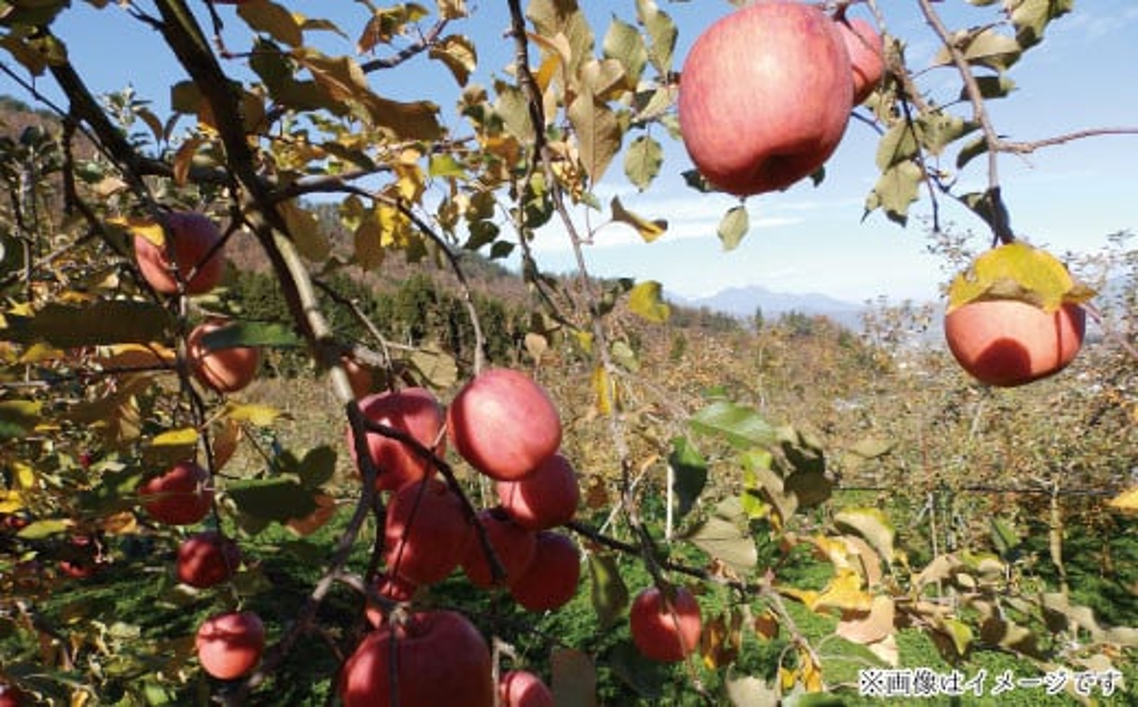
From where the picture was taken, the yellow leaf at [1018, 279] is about 20.3 inches away.
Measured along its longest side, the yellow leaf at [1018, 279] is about 3.2 inches.
